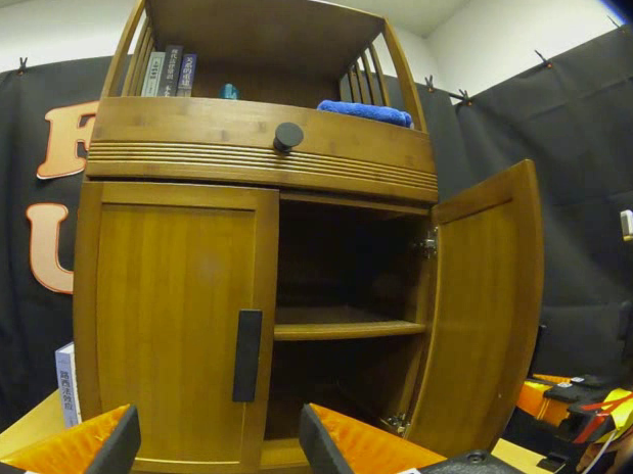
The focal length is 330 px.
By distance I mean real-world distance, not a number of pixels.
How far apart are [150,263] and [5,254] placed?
2.796 ft

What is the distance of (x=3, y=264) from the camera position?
0.697 m

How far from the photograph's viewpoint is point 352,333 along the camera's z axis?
19.42 inches

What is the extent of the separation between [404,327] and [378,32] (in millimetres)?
784

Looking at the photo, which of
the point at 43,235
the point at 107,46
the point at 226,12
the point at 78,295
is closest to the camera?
the point at 78,295

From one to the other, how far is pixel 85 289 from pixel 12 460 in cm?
35.9

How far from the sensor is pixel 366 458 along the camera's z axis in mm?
94

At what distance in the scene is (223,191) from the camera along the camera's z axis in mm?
420

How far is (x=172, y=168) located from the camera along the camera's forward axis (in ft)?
1.317

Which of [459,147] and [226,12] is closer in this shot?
[226,12]

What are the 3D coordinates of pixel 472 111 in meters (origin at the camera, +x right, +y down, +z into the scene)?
(0.818, -0.680, 1.390)

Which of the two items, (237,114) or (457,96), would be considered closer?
(237,114)

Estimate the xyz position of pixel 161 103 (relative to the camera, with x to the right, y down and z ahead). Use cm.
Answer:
(-21.7, -23.2, 41.2)

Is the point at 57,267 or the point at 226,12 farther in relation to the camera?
the point at 57,267

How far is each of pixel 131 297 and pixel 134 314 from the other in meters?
0.026

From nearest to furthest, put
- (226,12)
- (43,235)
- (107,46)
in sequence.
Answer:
(226,12) → (43,235) → (107,46)

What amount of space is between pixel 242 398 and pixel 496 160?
1.464 m

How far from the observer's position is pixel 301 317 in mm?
608

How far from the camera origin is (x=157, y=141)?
402 millimetres

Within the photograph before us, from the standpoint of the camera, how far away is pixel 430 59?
1719 mm

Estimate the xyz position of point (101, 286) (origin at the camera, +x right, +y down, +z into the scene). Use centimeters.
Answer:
(-27.2, 7.3, 35.0)

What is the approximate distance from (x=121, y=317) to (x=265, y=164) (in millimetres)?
312

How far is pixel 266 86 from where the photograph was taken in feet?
2.879
